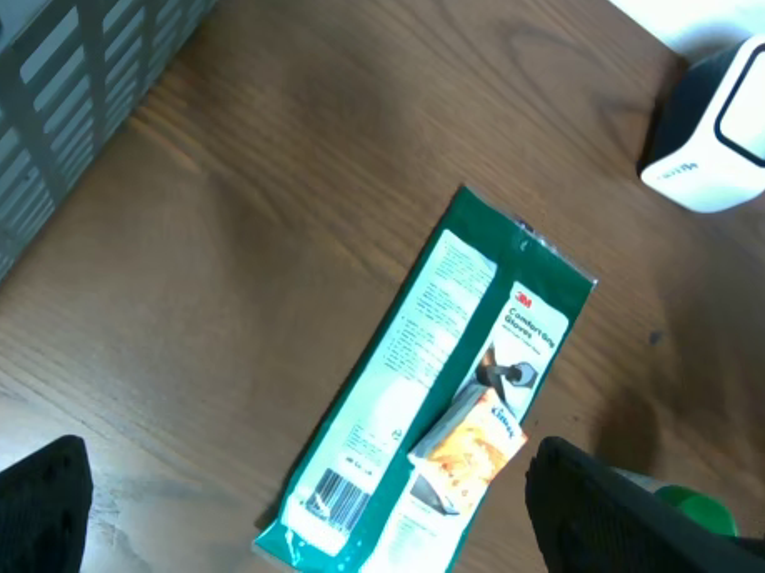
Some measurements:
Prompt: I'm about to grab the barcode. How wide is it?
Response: 0.037 m

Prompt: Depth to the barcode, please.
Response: 0.360 m

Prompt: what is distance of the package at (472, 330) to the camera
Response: 0.405 m

